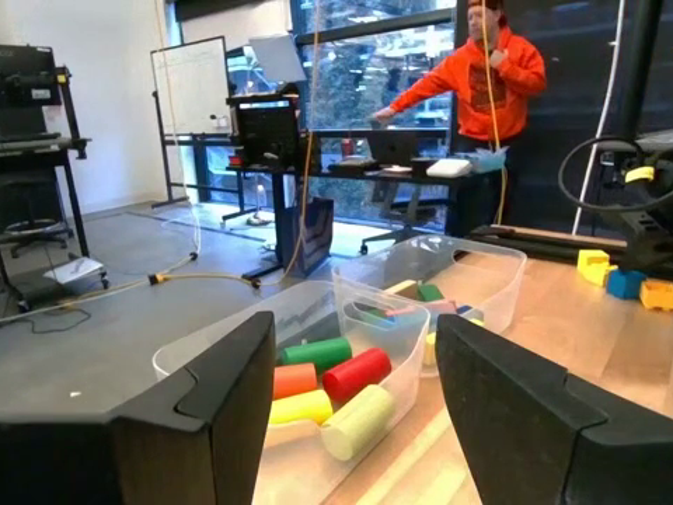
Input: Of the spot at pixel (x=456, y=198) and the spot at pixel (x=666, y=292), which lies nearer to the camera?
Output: the spot at pixel (x=666, y=292)
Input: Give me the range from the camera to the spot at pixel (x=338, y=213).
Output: 370 centimeters
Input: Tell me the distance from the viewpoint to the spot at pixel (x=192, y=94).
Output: 398 centimeters
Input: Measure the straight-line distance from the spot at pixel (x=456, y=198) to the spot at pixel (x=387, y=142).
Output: 47 centimeters
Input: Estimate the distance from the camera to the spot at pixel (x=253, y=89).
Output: 372 centimeters
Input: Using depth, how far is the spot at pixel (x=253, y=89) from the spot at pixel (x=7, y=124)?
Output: 184 centimeters
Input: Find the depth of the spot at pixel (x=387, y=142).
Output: 246 centimeters
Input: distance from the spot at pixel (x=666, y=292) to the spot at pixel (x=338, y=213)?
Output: 319 centimeters
